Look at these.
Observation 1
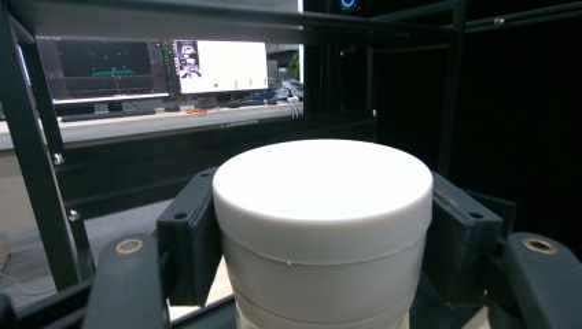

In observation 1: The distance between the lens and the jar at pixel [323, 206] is 6 centimetres.
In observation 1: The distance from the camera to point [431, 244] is 8 centimetres.
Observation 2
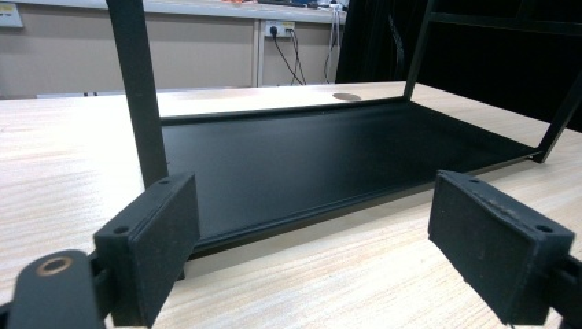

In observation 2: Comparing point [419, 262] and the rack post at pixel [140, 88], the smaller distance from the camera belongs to the rack post at pixel [140, 88].
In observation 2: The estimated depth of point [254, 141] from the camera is 26 centimetres.
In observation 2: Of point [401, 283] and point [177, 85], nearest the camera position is point [401, 283].
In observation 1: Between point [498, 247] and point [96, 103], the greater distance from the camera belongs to point [96, 103].
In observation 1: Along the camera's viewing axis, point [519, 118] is 88 centimetres out.
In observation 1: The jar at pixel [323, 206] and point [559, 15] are 104 centimetres apart.
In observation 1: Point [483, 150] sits 98 centimetres from the camera.
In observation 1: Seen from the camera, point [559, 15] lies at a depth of 75 centimetres.
